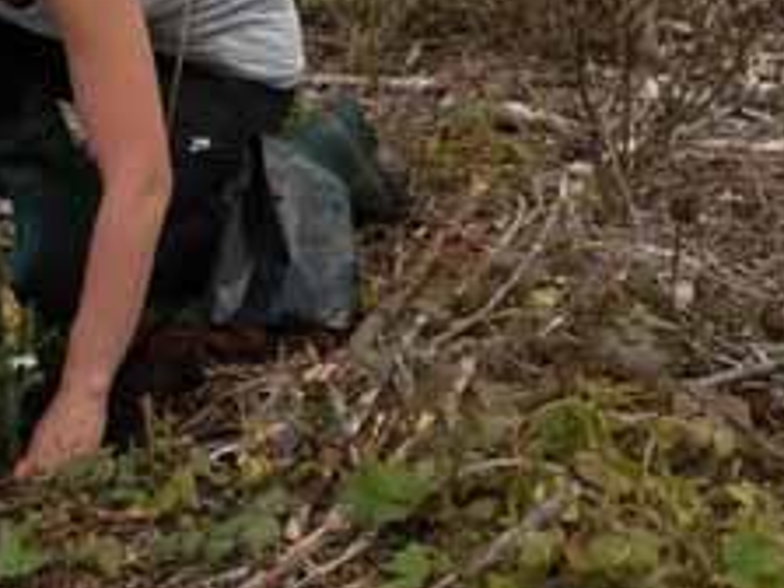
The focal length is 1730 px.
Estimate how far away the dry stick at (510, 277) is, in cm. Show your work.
Endpoints: (561, 208), (438, 348)
Actual size ≈ 28.0 cm
Size in the image = √((561 - 438)² + (348 - 208)²) = 186 px
Depth = focal length × actual size / size in the image = 1730 × 28.0 / 186 = 260.4 cm
